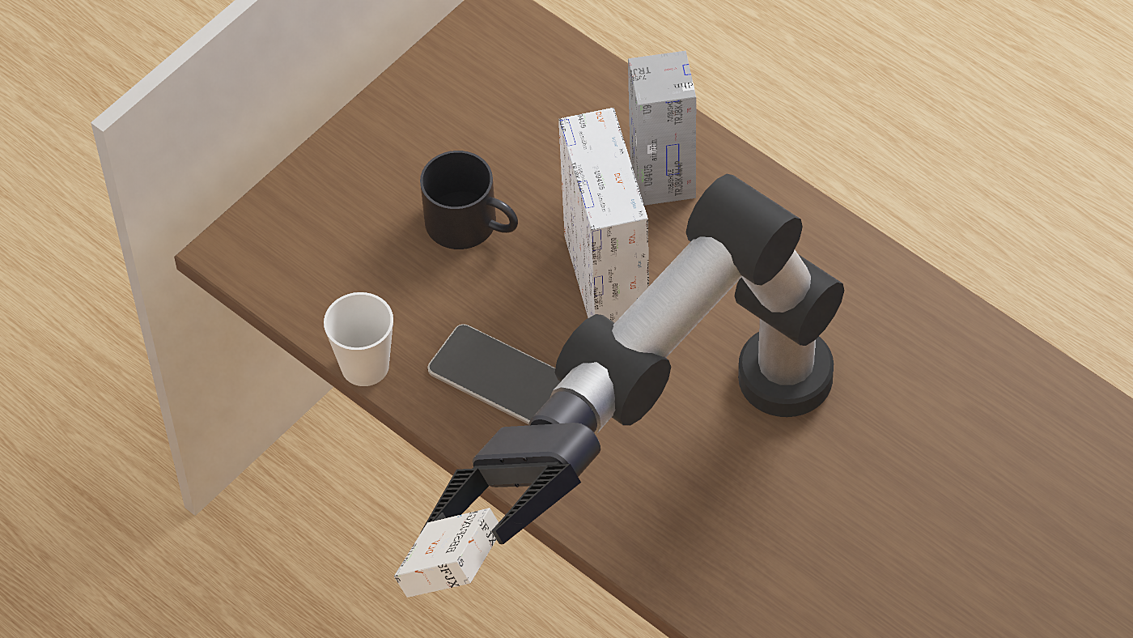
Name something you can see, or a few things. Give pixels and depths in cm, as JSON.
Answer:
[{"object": "box", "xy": [663, 127], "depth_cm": 374.7}, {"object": "mug", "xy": [461, 201], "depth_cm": 387.2}]

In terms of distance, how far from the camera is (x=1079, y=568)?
3.576 meters

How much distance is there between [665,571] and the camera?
3590 millimetres

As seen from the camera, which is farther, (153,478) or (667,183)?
(153,478)

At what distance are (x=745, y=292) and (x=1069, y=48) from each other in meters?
1.401

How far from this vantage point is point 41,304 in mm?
4609

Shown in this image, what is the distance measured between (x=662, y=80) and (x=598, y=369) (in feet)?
1.642

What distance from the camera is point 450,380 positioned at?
12.229ft

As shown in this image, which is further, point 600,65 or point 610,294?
point 600,65

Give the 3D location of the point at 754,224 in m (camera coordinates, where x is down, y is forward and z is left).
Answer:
(-0.095, 3.333, -0.190)

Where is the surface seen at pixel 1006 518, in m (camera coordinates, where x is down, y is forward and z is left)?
(0.218, 3.614, -0.481)

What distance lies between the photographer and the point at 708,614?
11.676 ft

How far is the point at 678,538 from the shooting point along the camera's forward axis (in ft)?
11.851

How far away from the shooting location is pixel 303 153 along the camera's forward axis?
154.48 inches

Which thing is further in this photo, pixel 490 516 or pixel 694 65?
pixel 694 65

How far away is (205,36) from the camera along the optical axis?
3784 mm

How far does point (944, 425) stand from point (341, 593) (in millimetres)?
998

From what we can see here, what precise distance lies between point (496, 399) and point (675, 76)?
416 mm
